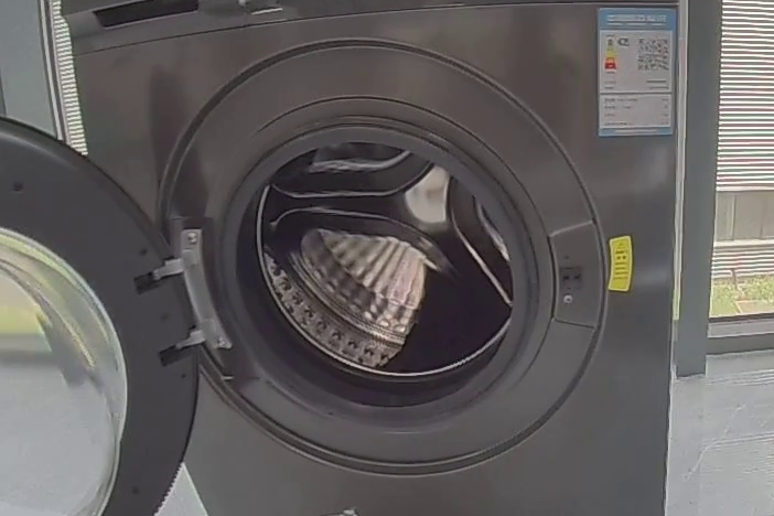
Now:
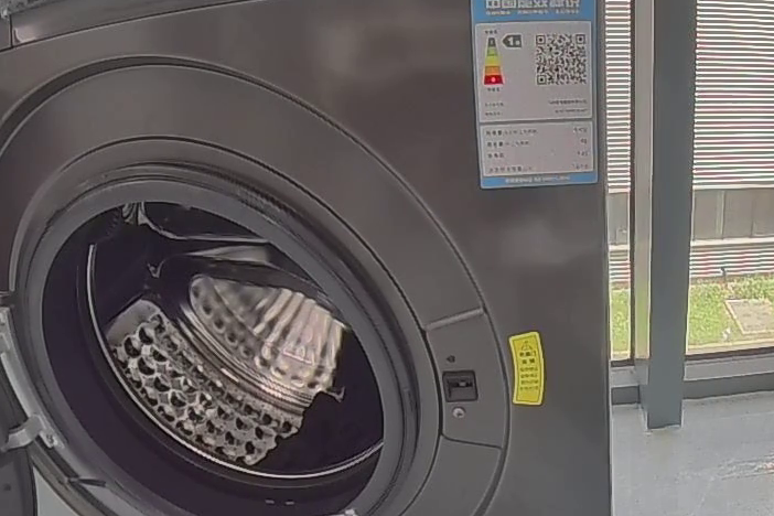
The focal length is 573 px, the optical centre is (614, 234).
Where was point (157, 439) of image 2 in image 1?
[303, 346]
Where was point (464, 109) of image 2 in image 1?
[590, 84]
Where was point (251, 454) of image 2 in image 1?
[380, 358]
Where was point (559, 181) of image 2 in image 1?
[651, 132]
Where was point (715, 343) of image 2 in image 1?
[734, 312]
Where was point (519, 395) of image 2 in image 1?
[613, 283]
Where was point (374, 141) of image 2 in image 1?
[530, 103]
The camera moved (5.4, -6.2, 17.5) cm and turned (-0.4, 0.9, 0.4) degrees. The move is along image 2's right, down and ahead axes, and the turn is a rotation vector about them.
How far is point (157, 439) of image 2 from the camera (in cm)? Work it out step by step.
In image 1: (303, 346)
Lens distortion: too large to triangulate
Depth ~ 42.0 cm
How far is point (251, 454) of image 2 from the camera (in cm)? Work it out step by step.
In image 1: (380, 358)
Lens distortion: too large to triangulate
Depth ~ 48.8 cm
